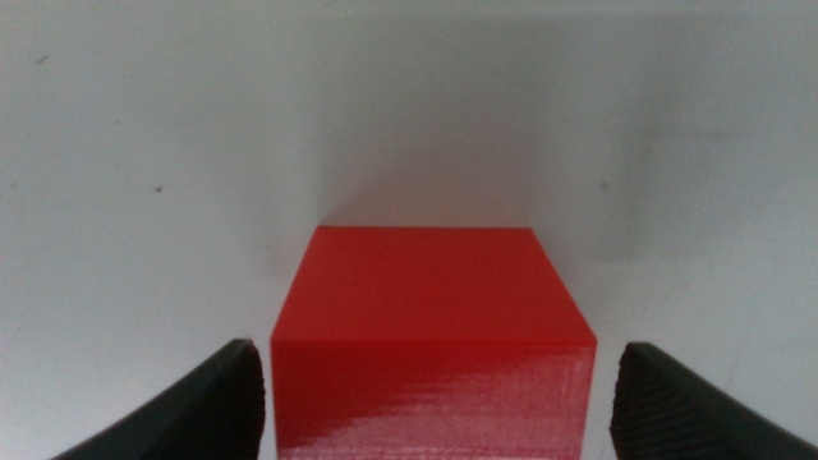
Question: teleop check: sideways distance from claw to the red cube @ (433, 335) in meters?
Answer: left: 0.002 m

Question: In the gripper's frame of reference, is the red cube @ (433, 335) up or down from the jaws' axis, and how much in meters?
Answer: up: 0.020 m

